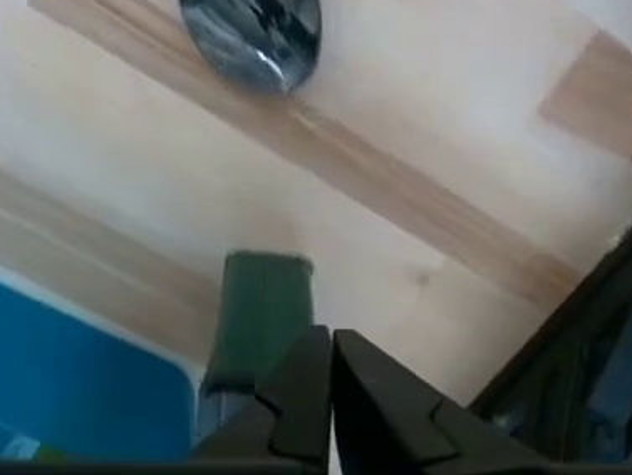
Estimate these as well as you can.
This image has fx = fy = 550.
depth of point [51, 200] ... 18.8cm.
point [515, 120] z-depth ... 18.8cm.
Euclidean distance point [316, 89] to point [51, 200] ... 10.0cm.
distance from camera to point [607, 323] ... 19.6cm.
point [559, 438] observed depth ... 18.9cm.
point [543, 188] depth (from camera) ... 19.8cm.
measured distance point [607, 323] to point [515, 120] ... 7.8cm.
